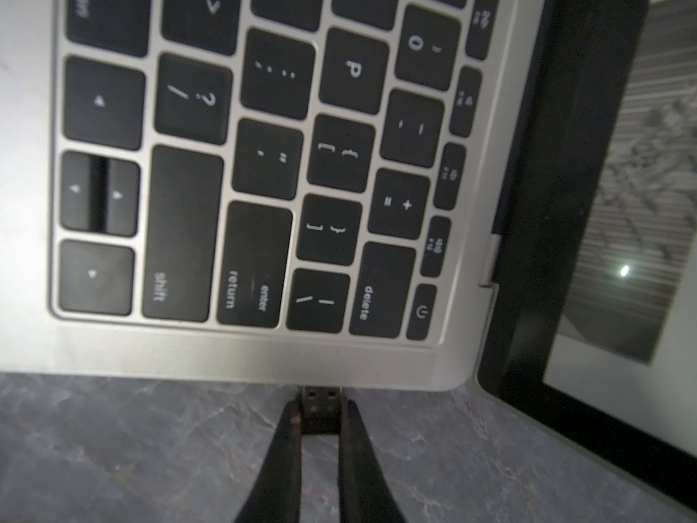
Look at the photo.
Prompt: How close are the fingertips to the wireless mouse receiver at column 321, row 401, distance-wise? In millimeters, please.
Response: 8

